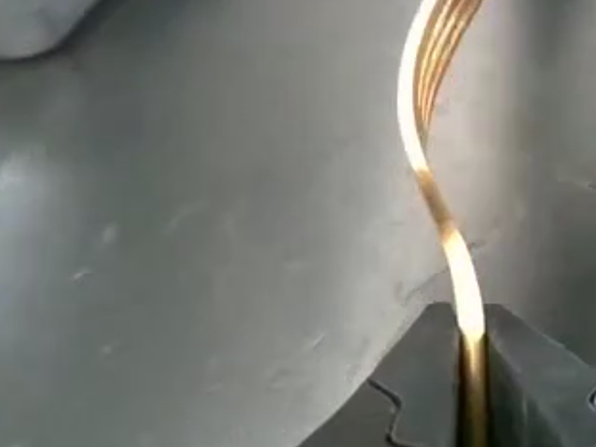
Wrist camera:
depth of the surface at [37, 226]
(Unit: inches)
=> 11.0 inches or so.
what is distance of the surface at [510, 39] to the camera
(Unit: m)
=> Roughly 0.284 metres.
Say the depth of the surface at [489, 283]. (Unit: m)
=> The depth is 0.209 metres.
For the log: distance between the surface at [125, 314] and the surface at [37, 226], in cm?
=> It's about 6.7 centimetres.
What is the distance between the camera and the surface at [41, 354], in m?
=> That's 0.239 metres.
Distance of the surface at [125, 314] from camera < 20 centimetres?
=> nope
